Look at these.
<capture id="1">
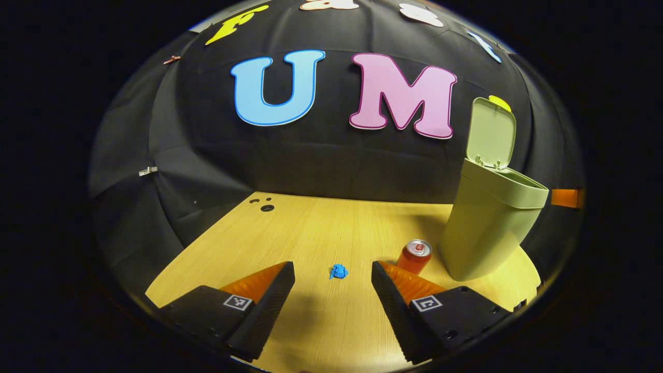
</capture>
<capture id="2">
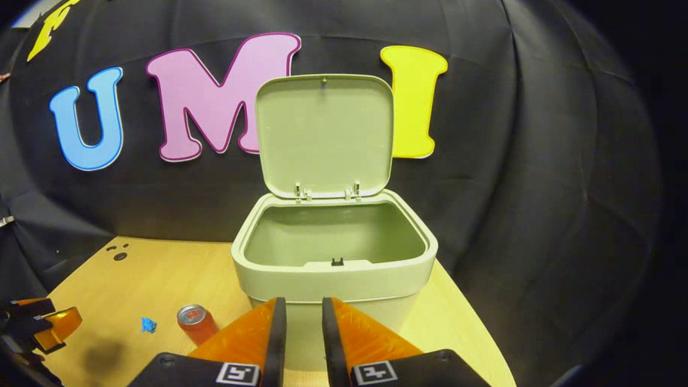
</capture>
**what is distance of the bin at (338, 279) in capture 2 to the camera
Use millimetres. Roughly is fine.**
around 199 mm

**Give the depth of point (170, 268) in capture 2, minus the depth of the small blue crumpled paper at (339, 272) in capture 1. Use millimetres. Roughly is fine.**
223 mm

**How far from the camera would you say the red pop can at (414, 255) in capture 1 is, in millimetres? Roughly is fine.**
around 255 mm

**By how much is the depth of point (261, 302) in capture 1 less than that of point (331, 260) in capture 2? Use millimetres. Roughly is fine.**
379 mm

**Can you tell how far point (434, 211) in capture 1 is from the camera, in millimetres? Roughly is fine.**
around 617 mm

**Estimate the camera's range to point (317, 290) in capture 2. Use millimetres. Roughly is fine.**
around 200 mm

